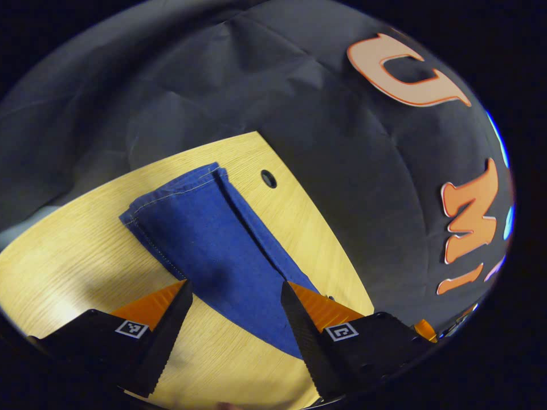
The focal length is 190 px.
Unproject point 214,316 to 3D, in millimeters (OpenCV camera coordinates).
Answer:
(-72, 173, 196)

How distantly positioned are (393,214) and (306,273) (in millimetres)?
361

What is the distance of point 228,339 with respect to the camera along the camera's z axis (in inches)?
7.42

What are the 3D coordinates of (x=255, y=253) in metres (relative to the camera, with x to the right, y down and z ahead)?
(-0.030, 0.097, 0.310)

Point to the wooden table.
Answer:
[62,250]

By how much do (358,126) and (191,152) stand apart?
0.427 metres

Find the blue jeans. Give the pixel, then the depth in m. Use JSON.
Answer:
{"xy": [211, 244], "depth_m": 0.250}

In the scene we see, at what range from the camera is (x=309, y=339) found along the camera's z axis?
72 mm

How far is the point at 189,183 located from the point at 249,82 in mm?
441

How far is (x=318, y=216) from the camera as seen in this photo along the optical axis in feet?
2.096

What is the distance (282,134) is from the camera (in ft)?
1.787

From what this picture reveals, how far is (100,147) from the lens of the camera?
43.7cm

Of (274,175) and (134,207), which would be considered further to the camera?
(274,175)

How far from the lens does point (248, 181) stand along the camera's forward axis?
1.341ft

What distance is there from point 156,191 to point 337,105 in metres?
0.488

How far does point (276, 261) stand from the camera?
0.341m

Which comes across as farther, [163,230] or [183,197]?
[183,197]

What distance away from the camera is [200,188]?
0.921 ft

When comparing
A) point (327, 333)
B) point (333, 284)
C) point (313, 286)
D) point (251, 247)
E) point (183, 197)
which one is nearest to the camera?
point (327, 333)
